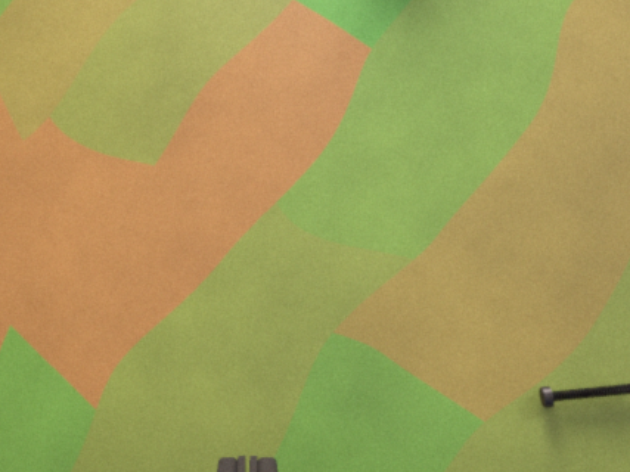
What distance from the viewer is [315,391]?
0.191 meters

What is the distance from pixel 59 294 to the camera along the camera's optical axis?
0.211 meters

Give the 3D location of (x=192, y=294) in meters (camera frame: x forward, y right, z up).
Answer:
(0.205, -0.040, -0.019)

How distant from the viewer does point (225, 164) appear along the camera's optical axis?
21.7 centimetres

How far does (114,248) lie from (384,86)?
0.109 metres

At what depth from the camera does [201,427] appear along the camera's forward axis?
192mm

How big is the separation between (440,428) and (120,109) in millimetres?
155

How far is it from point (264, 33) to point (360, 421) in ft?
0.459

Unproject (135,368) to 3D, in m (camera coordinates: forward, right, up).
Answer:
(0.200, -0.058, -0.043)

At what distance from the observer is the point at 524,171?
20.2 cm

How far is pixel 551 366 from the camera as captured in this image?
0.185m

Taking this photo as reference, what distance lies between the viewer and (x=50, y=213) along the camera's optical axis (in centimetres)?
22.0

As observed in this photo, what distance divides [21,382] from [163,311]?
0.053 meters

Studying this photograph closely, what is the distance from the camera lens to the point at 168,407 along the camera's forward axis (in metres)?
0.195

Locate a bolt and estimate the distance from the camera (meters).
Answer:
(583, 393), 0.178 meters
